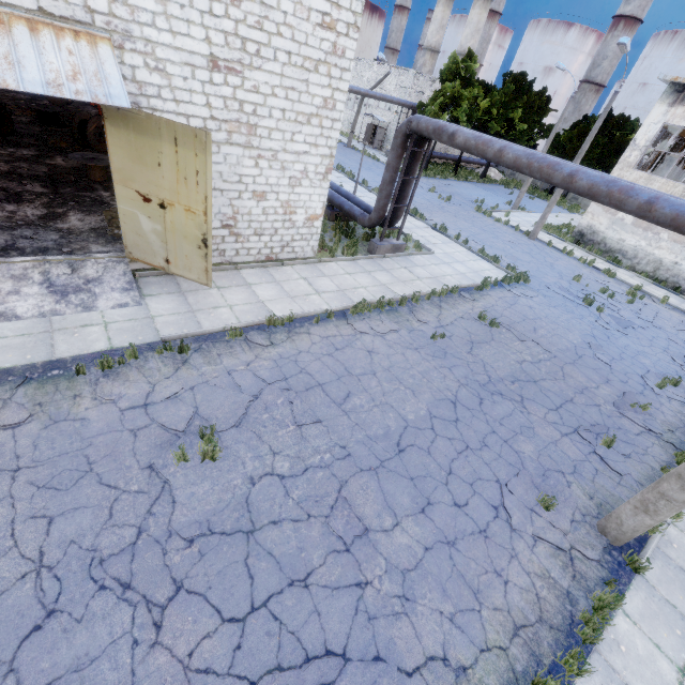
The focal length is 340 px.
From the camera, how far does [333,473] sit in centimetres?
648

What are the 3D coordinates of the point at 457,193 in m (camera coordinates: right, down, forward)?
(10.41, -13.51, 31.00)

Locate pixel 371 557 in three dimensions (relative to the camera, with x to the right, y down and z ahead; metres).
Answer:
(0.47, 3.44, 5.49)

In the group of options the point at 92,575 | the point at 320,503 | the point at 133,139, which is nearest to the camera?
the point at 92,575

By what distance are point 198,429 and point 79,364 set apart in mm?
3008

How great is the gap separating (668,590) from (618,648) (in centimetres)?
189

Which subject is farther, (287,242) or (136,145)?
(287,242)

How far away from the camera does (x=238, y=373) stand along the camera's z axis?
7871 millimetres

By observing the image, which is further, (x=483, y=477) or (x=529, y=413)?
(x=529, y=413)

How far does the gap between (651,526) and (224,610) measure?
7268 mm

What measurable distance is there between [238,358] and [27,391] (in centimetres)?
389

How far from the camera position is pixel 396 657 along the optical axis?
15.0 ft

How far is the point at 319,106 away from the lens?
10289mm

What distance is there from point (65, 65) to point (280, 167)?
17.9ft

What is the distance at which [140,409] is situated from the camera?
661cm

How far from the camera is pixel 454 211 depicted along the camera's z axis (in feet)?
82.8

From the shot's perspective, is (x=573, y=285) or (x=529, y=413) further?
(x=573, y=285)

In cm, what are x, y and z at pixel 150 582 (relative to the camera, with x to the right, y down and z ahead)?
(-258, 323, 461)

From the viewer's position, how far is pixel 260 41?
8.55 meters

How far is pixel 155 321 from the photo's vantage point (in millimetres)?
8641

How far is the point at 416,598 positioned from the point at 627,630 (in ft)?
11.6

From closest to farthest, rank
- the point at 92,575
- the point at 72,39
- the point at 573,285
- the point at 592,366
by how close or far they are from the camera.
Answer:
the point at 92,575
the point at 72,39
the point at 592,366
the point at 573,285

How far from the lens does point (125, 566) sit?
184 inches
